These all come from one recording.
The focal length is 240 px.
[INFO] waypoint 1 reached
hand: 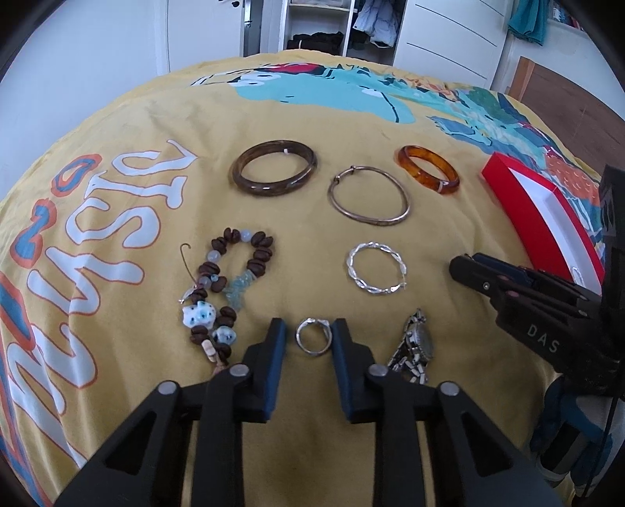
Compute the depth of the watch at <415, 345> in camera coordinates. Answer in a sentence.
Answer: The distance from the camera to the watch at <415, 345> is 4.4 inches.
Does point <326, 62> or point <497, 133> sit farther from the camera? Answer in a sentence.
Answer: Comparing point <497, 133> and point <326, 62>, the more distant object is point <326, 62>.
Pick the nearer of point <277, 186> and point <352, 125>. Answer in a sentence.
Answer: Weighing point <277, 186> against point <352, 125> for camera distance, the nearer is point <277, 186>.
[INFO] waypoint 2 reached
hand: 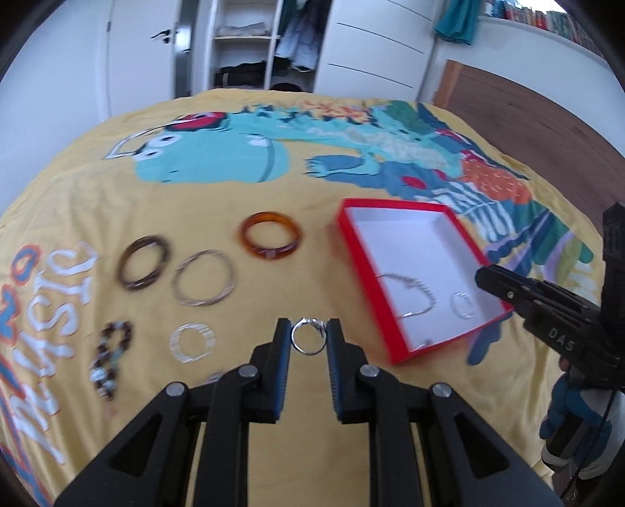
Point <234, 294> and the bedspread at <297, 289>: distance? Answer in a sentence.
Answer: The bedspread at <297, 289> lies at a distance from point <234, 294> of about 2.6 inches.
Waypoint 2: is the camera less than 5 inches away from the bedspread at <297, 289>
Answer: No.
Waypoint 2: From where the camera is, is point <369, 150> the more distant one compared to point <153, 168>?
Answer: Yes.
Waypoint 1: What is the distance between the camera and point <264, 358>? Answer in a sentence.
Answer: Judging by eye, point <264, 358> is 3.4 inches from the camera.
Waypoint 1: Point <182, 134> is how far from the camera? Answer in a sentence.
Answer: Seen from the camera, point <182, 134> lies at a depth of 8.4 inches.
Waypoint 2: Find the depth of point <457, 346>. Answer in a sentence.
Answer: The depth at point <457, 346> is 8.9 inches.
